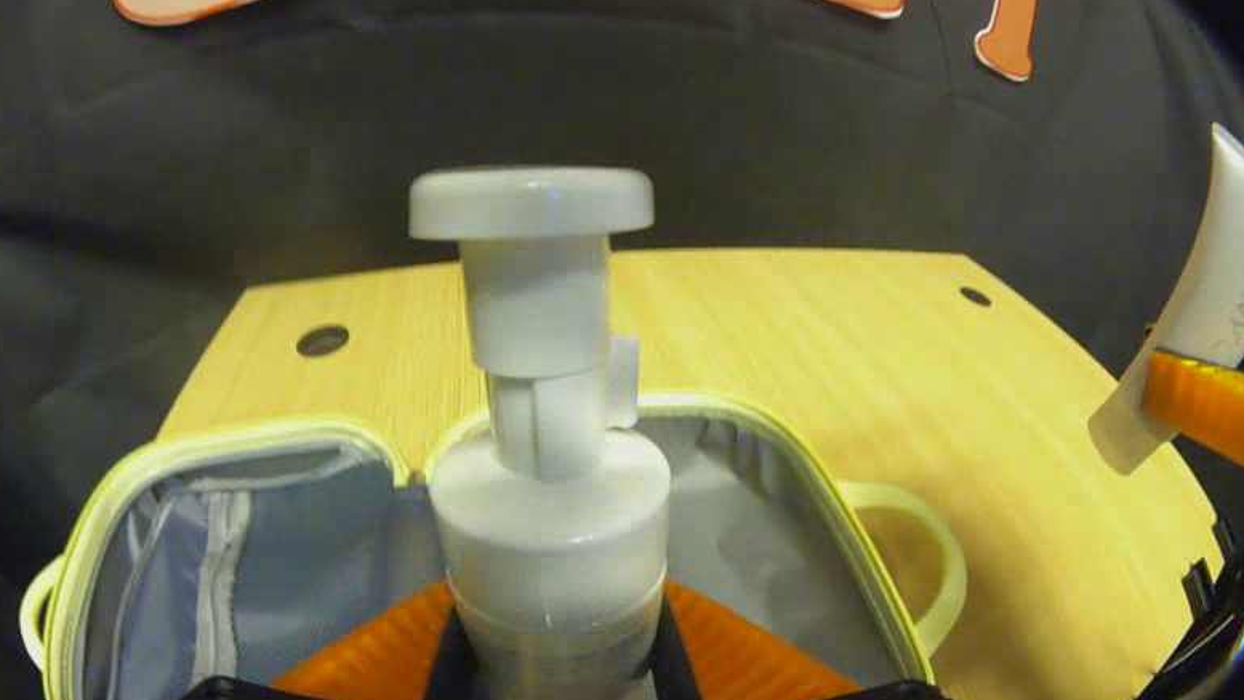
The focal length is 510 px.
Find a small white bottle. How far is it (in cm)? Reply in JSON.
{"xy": [548, 487], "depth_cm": 9.0}
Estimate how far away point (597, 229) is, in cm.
7.3
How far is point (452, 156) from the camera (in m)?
0.463
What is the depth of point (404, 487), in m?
0.261
